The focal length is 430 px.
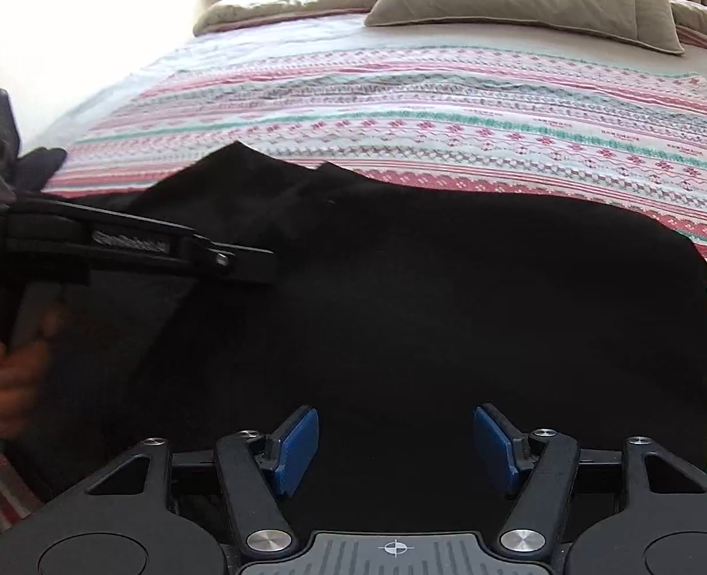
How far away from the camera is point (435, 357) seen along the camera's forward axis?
0.158 m

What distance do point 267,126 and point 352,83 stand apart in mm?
136

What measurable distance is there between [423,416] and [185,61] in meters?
1.085

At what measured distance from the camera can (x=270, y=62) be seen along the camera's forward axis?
69.9 cm

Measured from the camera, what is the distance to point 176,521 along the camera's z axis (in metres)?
0.057

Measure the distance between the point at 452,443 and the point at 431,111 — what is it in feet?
1.184

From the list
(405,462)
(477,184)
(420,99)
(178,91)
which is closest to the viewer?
(405,462)

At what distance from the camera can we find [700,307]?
15.2 centimetres

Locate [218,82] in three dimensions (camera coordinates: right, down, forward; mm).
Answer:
(-235, -348, 652)

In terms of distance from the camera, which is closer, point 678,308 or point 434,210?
point 678,308

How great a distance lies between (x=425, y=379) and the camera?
0.153 metres

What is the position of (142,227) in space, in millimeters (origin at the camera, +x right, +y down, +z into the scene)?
(-79, -23, 146)

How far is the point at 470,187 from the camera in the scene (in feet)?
0.979

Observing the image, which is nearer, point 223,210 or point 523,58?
point 223,210

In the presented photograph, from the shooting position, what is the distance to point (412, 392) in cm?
15.0

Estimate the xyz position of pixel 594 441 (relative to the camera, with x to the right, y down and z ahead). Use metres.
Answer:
(0.085, 0.054, 0.128)

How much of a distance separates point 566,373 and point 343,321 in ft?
0.299

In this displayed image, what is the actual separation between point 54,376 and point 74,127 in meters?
0.717

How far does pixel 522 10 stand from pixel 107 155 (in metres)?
0.769

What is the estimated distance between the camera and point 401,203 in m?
0.218

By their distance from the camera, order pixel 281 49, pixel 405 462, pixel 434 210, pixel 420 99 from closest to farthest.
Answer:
1. pixel 405 462
2. pixel 434 210
3. pixel 420 99
4. pixel 281 49

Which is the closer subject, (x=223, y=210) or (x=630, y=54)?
(x=223, y=210)

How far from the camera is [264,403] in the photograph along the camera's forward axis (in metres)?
0.160
